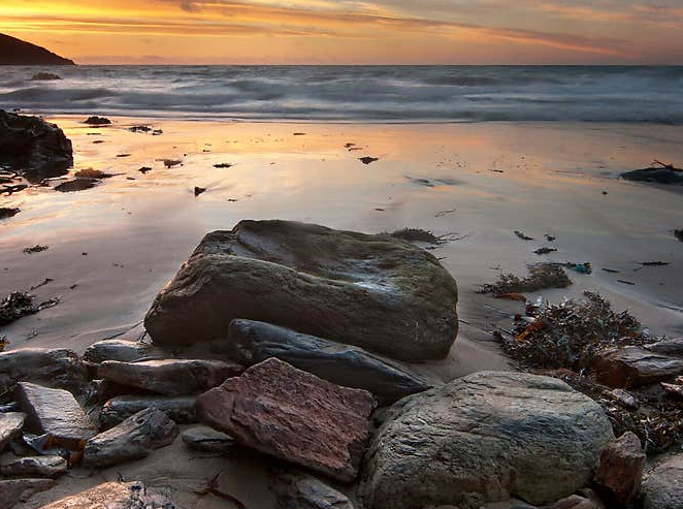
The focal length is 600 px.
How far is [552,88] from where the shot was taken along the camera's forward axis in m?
31.0

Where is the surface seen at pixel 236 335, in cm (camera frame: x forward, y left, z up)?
(326, 58, -44)

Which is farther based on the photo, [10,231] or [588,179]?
[588,179]

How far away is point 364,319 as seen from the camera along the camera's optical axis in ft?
11.8

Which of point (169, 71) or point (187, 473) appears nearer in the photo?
point (187, 473)

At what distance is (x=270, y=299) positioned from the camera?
3488mm

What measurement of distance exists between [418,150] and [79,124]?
10471mm

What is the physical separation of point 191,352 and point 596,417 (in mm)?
2142

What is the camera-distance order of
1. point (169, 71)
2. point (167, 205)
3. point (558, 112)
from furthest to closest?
point (169, 71) → point (558, 112) → point (167, 205)

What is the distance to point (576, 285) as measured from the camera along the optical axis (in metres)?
5.26

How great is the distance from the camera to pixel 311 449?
2.48 m

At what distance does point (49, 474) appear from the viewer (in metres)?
2.40

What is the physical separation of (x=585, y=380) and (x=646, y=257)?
3.22 meters

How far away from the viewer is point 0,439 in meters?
2.46

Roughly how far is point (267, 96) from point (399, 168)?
1676 cm

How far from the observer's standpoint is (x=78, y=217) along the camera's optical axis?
6.86 m

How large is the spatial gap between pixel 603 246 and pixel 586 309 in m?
2.21

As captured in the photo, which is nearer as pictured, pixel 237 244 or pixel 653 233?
pixel 237 244

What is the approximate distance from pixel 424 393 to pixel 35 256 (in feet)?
13.8

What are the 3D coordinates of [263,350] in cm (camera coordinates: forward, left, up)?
(314, 41, -51)

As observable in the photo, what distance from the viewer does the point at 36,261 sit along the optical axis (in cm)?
540

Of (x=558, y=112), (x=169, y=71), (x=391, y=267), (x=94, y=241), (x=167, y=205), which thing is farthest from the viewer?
(x=169, y=71)

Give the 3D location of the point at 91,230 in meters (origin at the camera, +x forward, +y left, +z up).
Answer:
(6.31, 2.71, 0.26)
